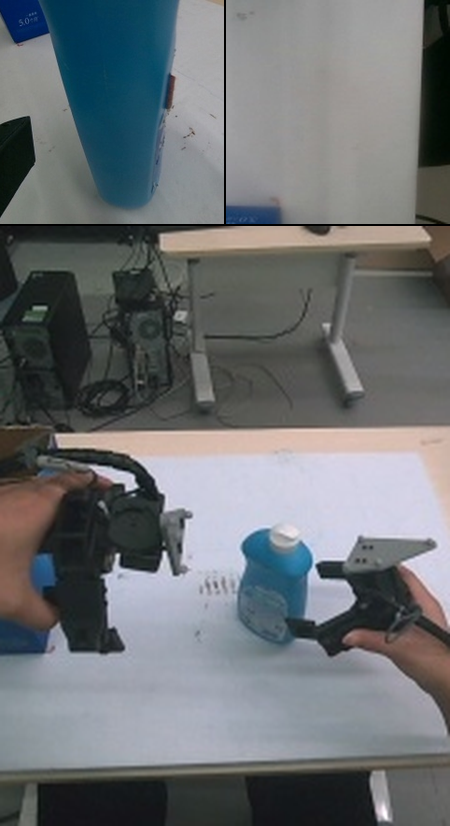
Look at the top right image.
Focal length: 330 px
What's the distance to the spot at pixel (251, 21) from the camera position (cm)? Spell it out. Thirty centimetres.
Distance from the spot at pixel (402, 35) to the spot at pixel (413, 56) (cm)? Spell it out. Two centimetres.
Guess how far the spot at pixel (413, 56) is from the lens. Give it in cm. Spell it out. Thirty-one centimetres.
Could you estimate how far the spot at pixel (399, 29) is from the camera (cm)? Spell it out. Thirty centimetres.
Distance of the spot at pixel (350, 46) relative to the spot at pixel (399, 29) (cm)? Spell it out. Four centimetres.
How far is the spot at pixel (350, 46) from where the picture was taken (cm)? Spell it out. Thirty-one centimetres.
Depth of the spot at pixel (353, 30) from the viewer (cm)? Spell it out. Thirty centimetres.
From this vantage point, how far off is the spot at pixel (357, 124) (cm)? Spell it out. Thirty-two centimetres.
